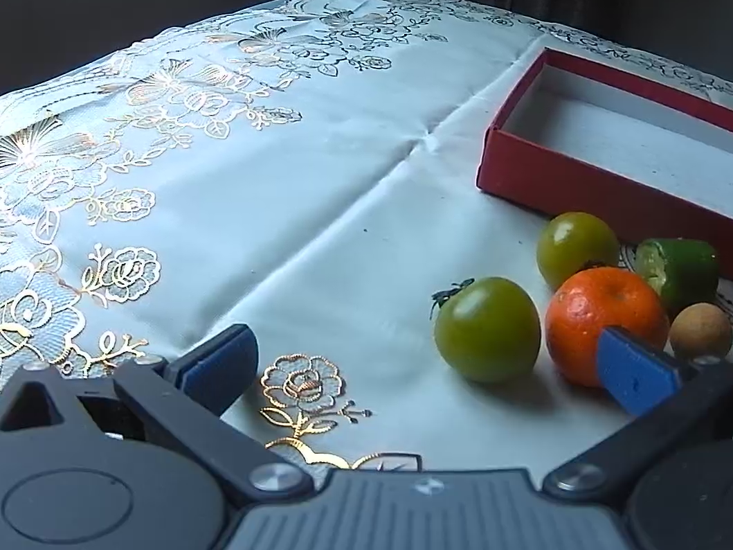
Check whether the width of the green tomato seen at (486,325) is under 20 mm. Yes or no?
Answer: No.
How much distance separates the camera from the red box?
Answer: It's 329 mm away.
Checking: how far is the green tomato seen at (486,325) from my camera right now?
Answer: Somewhere near 154 mm.
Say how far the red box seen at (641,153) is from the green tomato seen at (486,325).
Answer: Just about 227 mm.
